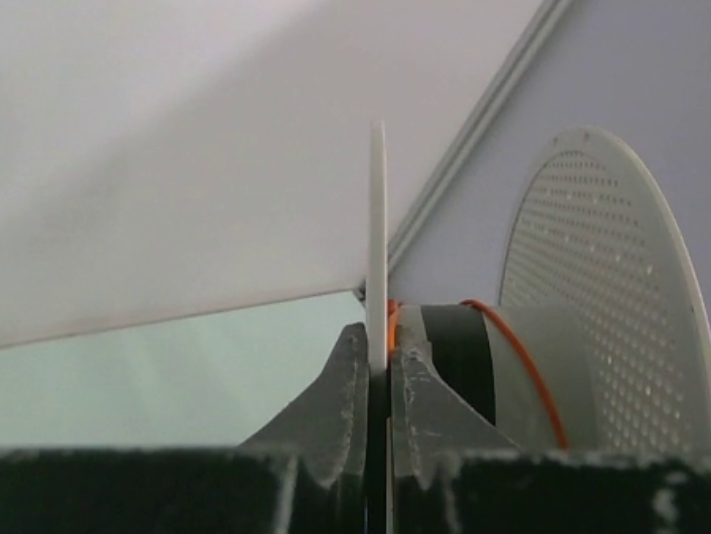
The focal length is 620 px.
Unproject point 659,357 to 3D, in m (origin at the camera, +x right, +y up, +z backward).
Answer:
(0.065, -0.019, -0.129)

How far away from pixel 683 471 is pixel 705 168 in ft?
2.661

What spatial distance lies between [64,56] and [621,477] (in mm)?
598

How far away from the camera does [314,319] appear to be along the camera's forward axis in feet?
3.293

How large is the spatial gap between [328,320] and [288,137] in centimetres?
35.8

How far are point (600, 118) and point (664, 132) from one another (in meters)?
0.089

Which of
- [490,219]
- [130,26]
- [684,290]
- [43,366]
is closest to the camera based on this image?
[684,290]

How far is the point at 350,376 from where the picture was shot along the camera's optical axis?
109 millimetres

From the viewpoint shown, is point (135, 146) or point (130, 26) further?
point (135, 146)

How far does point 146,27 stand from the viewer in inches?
21.94

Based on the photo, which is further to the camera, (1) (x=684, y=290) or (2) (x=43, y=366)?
(2) (x=43, y=366)

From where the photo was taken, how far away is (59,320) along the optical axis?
759mm

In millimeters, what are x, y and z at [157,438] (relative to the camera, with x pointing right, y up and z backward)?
(-230, -199, -732)

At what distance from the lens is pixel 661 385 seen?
0.421ft

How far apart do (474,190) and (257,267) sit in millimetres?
360

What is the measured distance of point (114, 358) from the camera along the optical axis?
785 mm

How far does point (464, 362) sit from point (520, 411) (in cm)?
2.0

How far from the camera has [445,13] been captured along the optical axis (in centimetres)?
75.7

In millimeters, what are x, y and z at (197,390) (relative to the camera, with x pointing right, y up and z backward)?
(-202, -159, -805)

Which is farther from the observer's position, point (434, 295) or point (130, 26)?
point (434, 295)

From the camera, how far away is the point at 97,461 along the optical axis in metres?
0.035

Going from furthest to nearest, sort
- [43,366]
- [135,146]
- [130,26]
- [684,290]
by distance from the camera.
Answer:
1. [43,366]
2. [135,146]
3. [130,26]
4. [684,290]

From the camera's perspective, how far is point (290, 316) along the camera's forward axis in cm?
98.7
